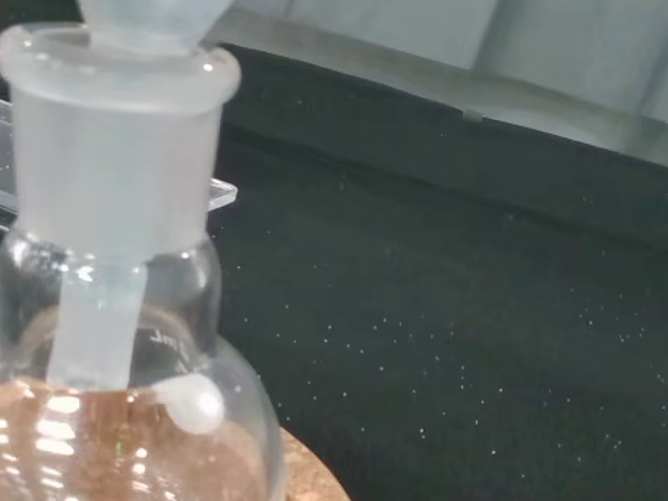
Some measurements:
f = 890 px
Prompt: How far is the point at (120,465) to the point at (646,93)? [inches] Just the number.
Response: 36.0

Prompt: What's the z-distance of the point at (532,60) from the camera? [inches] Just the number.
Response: 37.6

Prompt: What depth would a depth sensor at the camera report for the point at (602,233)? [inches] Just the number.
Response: 19.0

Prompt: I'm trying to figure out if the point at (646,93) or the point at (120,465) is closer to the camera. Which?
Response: point at (120,465)

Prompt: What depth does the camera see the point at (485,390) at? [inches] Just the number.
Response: 10.3

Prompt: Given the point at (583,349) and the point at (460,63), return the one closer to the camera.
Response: point at (583,349)

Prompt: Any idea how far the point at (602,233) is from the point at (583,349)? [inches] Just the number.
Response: 7.2

